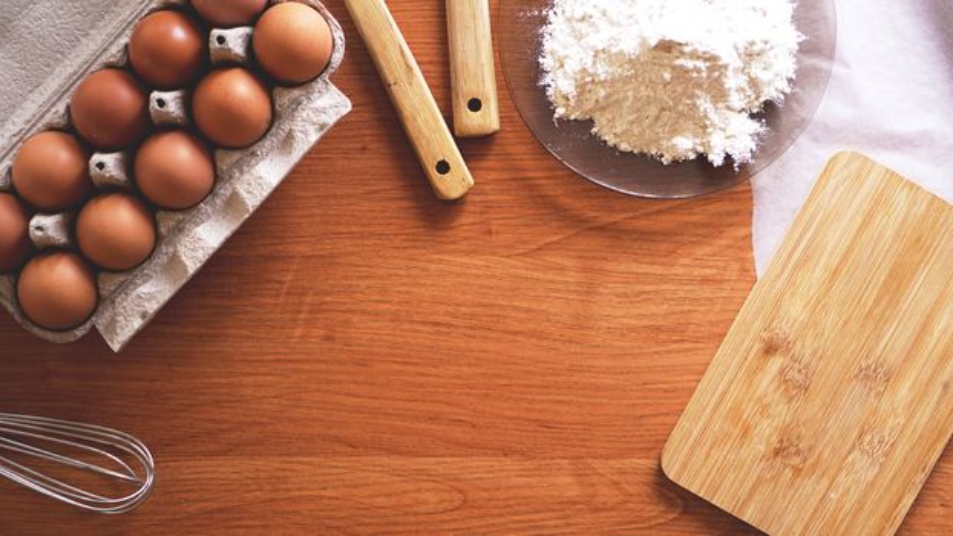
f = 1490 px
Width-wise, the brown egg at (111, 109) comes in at 1.7 in.
